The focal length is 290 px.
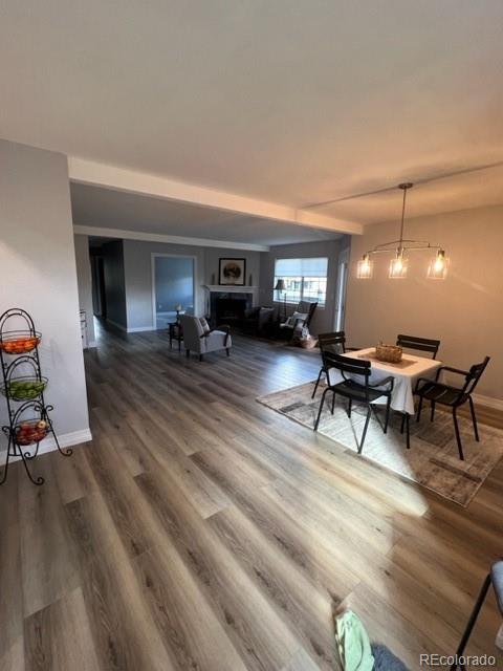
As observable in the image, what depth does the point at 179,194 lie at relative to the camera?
297 centimetres

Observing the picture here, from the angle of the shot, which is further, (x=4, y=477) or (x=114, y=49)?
(x=4, y=477)

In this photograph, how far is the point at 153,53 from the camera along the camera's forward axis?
1.25 m

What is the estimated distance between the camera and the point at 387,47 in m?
1.19

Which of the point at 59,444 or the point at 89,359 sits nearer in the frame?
the point at 59,444

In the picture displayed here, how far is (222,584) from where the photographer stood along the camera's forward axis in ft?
4.78

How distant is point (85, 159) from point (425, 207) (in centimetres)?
375

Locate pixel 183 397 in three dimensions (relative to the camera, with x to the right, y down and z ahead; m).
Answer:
(-0.85, 0.79, 3.72)

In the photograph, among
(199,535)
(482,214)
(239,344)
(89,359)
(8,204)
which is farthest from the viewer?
(239,344)

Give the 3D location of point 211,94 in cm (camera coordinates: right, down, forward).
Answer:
(-21, -124, 152)

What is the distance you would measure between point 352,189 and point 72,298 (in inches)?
111

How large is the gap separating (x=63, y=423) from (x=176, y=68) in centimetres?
267

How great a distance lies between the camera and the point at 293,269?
8.21 meters

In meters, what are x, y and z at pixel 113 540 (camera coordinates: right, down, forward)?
(-0.79, 1.17, 1.69)

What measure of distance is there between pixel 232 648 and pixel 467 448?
2.58 m

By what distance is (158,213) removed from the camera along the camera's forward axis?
4434 mm

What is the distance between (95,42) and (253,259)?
26.6 feet

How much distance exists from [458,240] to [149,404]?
4.44m

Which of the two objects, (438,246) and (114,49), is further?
(438,246)

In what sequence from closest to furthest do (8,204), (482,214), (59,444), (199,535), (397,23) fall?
(397,23), (199,535), (8,204), (59,444), (482,214)

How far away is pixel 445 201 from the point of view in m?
3.39

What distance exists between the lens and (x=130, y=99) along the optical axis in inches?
62.1

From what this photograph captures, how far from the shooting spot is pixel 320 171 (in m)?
2.53
